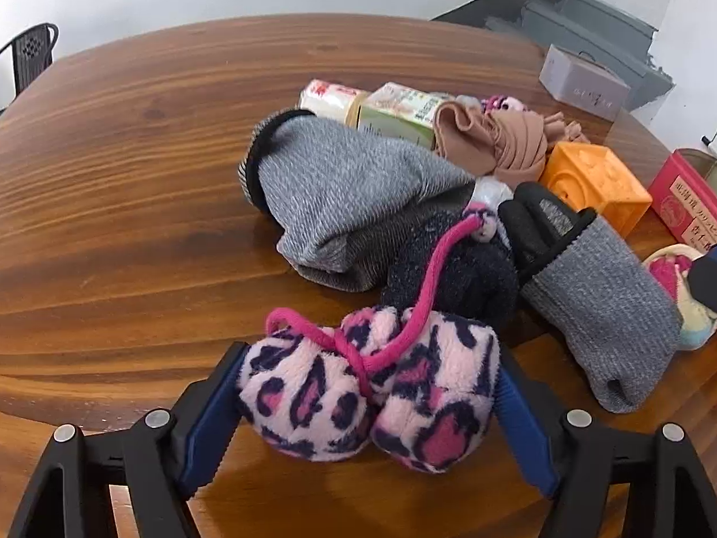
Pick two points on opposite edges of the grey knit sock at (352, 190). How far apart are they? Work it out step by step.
Physical size ≈ 6.8 cm
Edge pixels: (322, 283), (371, 135)
Size in the image = √((371 - 322)² + (283 - 135)²) = 156 px
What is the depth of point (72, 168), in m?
0.20
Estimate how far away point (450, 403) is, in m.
0.09
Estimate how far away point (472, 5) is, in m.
1.48
